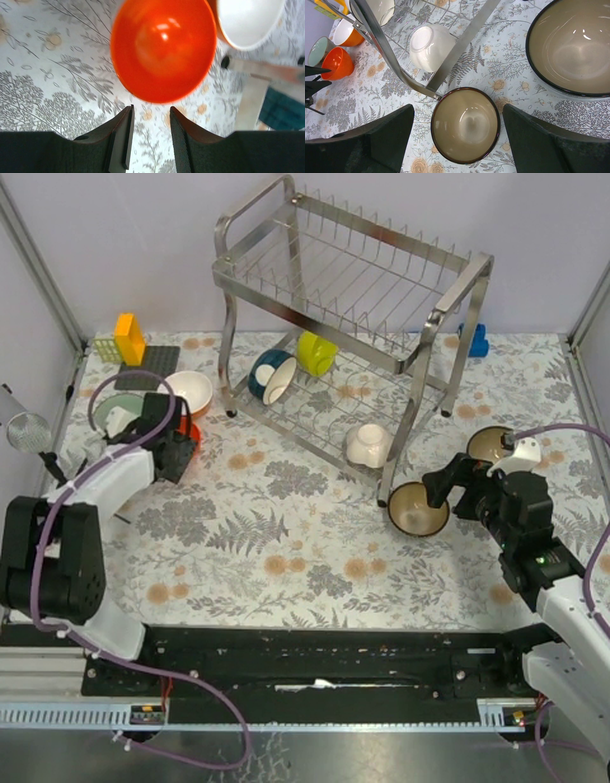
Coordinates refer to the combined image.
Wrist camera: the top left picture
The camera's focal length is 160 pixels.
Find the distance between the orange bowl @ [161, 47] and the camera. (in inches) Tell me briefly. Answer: The camera is 6.6in from the orange bowl @ [161, 47].
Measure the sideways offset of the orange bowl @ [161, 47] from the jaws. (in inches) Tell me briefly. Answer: Best guess: 0.4in right.
